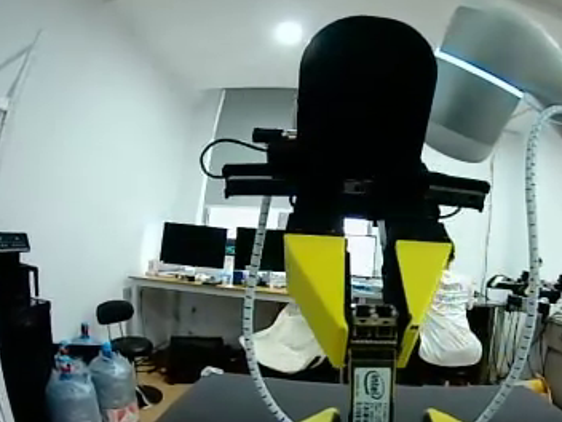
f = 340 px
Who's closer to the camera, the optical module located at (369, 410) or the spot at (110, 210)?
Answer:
optical module located at (369, 410)
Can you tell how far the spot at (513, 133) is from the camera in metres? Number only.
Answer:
2.7
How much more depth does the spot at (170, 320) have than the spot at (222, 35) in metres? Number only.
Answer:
0.7
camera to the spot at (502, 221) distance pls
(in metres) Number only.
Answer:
2.6
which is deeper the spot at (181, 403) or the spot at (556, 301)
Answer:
spot at (556, 301)
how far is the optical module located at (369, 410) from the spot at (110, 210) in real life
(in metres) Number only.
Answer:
2.6
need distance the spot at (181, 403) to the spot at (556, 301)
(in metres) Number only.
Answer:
2.1
